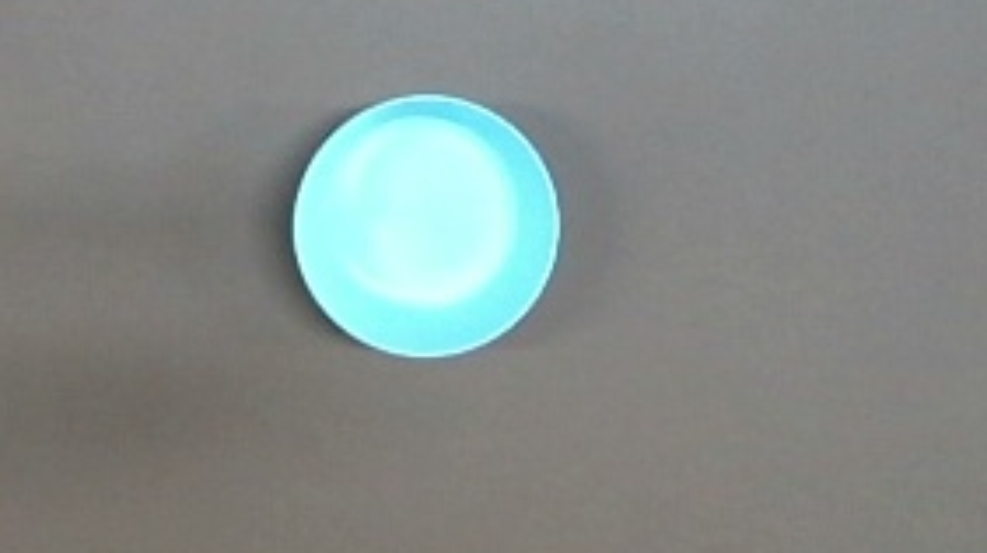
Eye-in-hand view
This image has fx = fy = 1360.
Prompt: In this image, is the blue bowl near (x=428, y=201) narrower than 20 centimetres? Yes or no?
Response: Yes

